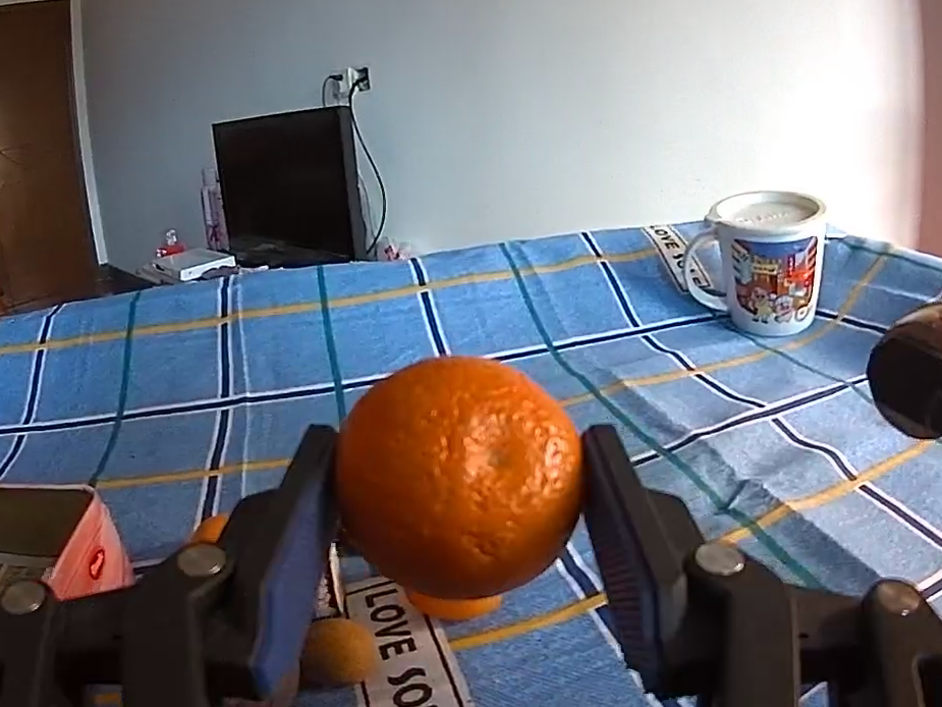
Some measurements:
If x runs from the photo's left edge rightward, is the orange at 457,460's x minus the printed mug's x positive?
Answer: no
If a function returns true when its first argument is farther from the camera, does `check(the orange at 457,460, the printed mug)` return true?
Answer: no
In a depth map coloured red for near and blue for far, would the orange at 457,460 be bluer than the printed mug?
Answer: no
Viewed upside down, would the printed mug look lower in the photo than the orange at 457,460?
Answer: yes
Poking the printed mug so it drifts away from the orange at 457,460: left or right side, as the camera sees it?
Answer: left
